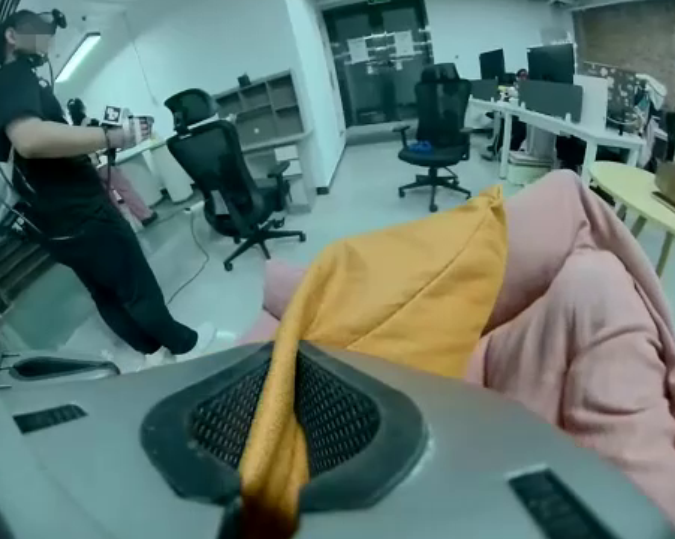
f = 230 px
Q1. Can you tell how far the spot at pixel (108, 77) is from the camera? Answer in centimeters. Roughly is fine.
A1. ~132 centimeters

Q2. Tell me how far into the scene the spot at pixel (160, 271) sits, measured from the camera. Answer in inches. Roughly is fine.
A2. ~55 inches

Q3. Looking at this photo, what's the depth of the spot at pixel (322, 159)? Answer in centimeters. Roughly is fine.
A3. ~214 centimeters

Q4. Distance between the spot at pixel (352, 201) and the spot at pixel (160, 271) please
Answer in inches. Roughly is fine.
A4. ~71 inches

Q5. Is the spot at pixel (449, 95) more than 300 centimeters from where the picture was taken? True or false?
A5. false

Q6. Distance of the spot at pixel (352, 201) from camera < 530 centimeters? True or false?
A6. true

